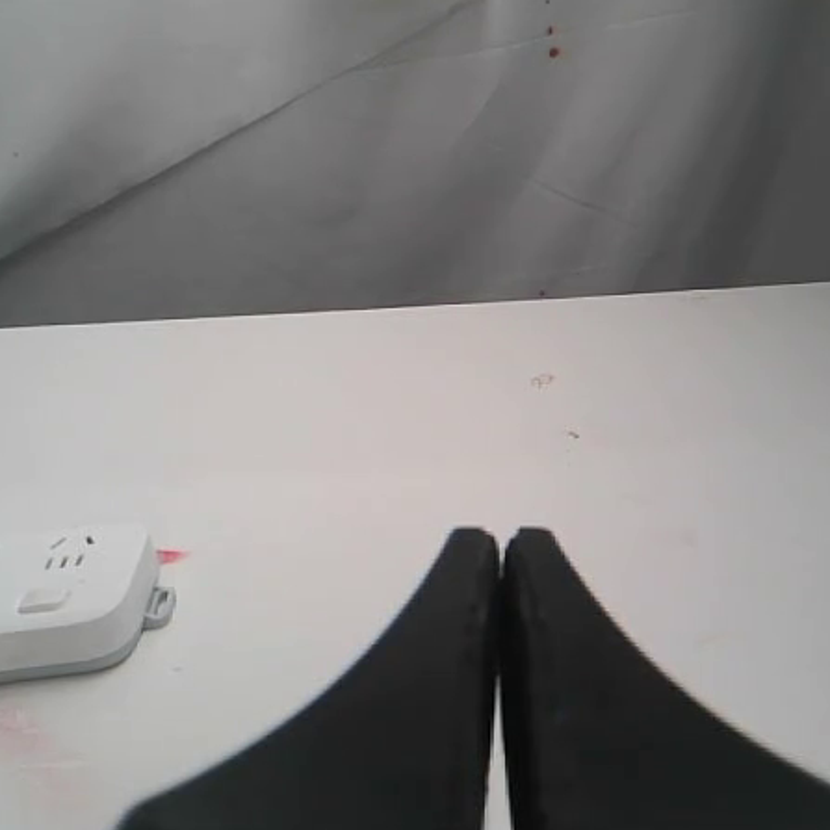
sideways alignment to the power strip: 18.8 cm to the left
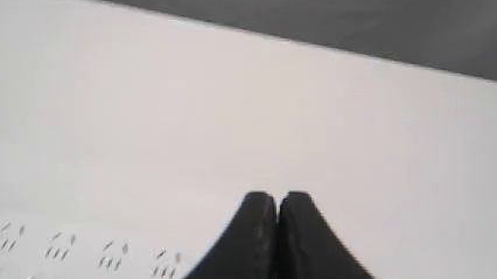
sideways alignment to the power strip: 13.8 cm to the left
